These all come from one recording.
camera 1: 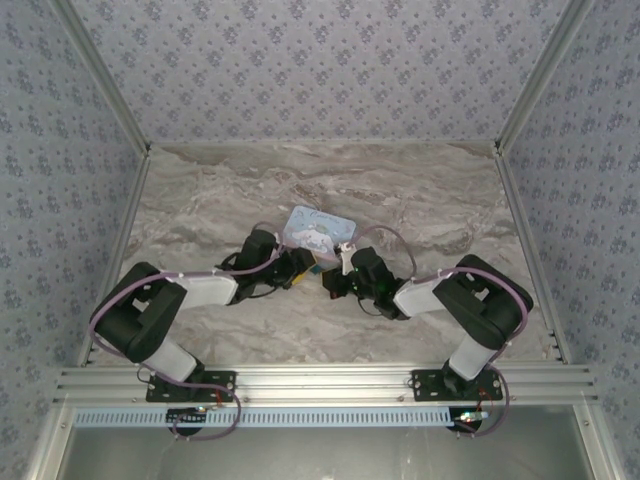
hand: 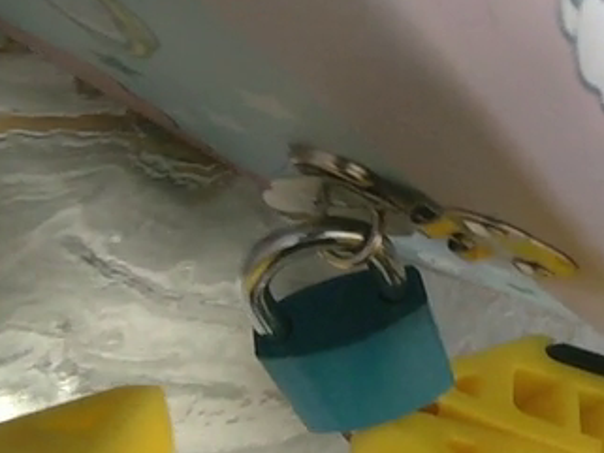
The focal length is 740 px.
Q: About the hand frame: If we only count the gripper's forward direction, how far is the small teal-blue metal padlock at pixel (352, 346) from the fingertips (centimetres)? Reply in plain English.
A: Along the tool axis, the small teal-blue metal padlock at pixel (352, 346) sits beyond the tool tip by 1 cm.
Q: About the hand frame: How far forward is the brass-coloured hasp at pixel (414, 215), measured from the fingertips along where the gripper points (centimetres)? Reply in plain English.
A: The remaining forward travel before the fingers are even with the brass-coloured hasp at pixel (414, 215) is 1 cm.
